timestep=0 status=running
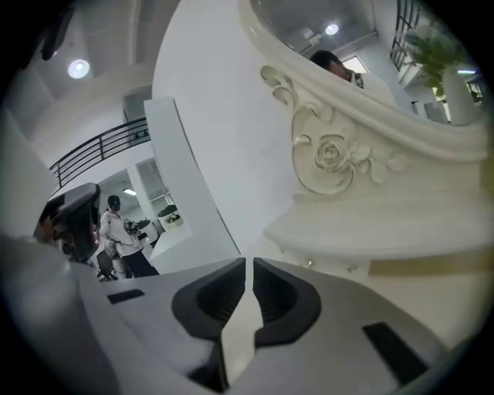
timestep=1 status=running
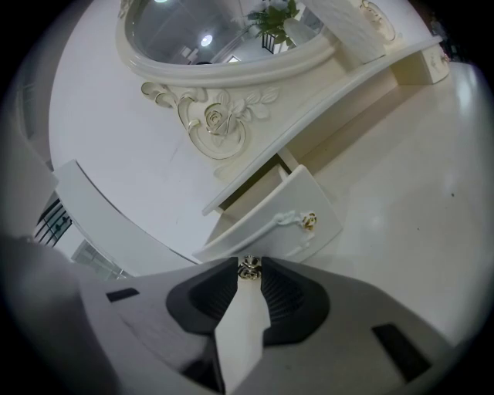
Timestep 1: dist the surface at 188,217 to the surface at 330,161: 49.7 cm
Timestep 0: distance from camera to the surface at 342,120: 13.2 cm
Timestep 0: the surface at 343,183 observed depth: 17.6 cm
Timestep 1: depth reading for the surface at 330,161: 16.3 cm
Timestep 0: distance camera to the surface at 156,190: 301.1 cm
